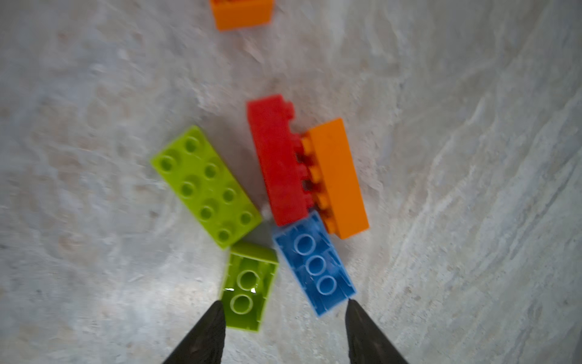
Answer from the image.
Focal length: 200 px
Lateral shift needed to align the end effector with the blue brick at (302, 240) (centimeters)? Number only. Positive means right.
1.2
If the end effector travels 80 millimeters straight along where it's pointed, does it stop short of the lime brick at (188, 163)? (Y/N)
N
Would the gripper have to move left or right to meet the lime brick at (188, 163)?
left
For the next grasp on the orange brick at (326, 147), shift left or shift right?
right
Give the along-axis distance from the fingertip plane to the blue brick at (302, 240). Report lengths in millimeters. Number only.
43
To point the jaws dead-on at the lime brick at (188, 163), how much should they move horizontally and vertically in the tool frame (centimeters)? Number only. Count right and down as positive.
-5.4, -5.0
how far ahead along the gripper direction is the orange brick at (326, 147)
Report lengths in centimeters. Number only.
5.0
